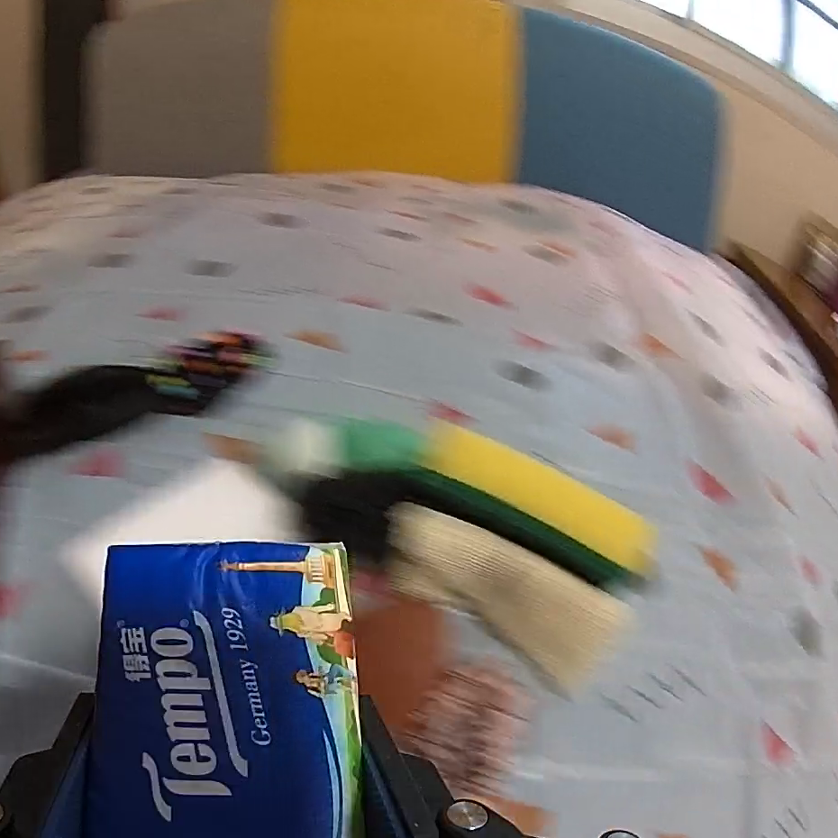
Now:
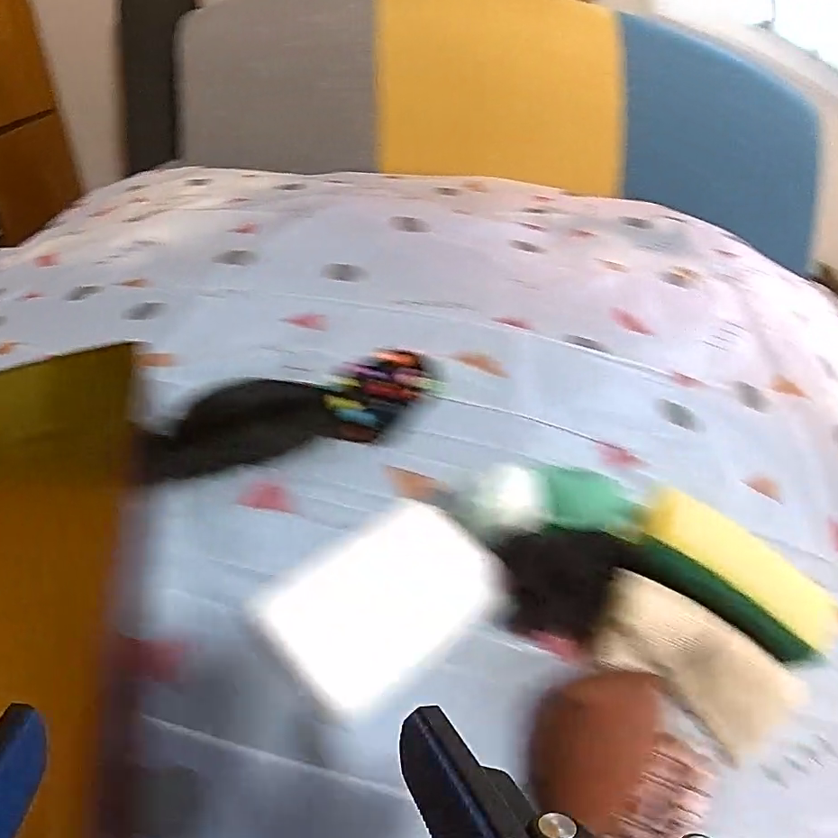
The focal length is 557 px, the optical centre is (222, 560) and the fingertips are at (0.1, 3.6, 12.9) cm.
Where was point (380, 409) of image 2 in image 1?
[204, 384]
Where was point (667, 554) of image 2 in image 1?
[450, 486]
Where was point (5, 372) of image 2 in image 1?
out of view
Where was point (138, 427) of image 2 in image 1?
out of view
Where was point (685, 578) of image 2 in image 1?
[472, 508]
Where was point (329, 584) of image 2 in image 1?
[125, 528]
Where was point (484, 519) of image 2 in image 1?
[281, 468]
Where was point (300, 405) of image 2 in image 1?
[129, 385]
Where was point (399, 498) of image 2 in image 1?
[209, 458]
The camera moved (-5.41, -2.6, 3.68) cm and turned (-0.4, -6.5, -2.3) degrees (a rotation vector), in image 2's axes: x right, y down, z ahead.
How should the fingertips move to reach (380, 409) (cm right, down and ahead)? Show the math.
Match in image 1: (204, 384)
Lens distortion: too large to triangulate
Depth ≈ 26.5 cm
Right of the camera ≈ 8.0 cm
Down from the camera ≈ -7.6 cm
Offset = (right, down, depth) - fingertips = (8.0, -7.6, 26.5) - (0.1, 3.6, 12.9) = (7.9, -11.2, 13.6) cm
If I closed now, would that point be between the fingertips? no
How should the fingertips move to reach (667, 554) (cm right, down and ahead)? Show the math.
Match in image 1: (450, 486)
Lens distortion: too large to triangulate
Depth ≈ 15.9 cm
Right of the camera ≈ 16.7 cm
Down from the camera ≈ -0.2 cm
Offset = (right, down, depth) - fingertips = (16.7, -0.2, 15.9) - (0.1, 3.6, 12.9) = (16.6, -3.8, 3.0) cm
If I closed now, would that point be between the fingertips? no
